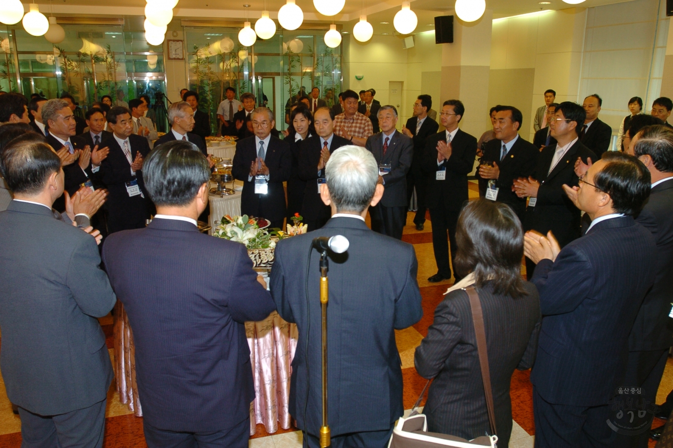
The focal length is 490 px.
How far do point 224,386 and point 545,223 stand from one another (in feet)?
9.64

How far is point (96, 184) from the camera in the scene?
4508 millimetres

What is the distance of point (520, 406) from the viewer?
3.05 metres

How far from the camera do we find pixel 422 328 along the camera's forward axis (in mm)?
4027

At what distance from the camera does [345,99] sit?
7.26m

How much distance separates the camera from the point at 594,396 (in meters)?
1.95

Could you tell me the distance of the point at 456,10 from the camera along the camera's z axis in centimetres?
586

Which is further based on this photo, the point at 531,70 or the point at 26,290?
the point at 531,70

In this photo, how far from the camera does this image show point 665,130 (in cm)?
255

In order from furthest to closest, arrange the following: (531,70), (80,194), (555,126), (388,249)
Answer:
(531,70), (555,126), (80,194), (388,249)

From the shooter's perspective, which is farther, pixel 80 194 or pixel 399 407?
pixel 80 194

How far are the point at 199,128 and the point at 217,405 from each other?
7.83m

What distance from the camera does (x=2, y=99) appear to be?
4.20m

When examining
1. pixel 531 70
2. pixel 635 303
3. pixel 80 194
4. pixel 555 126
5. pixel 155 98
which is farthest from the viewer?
pixel 155 98

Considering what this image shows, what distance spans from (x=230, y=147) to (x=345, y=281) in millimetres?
7177

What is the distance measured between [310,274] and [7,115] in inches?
154

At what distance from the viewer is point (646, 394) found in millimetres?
2430

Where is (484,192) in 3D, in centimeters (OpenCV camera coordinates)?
(138, -29, 458)

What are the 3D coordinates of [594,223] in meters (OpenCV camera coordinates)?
(1.05, 0.00, 1.99)

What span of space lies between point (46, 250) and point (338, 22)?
12957mm

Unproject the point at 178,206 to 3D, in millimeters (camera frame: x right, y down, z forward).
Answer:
(-536, -59, 1673)

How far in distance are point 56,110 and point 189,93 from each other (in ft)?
18.2

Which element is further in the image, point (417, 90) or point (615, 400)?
point (417, 90)
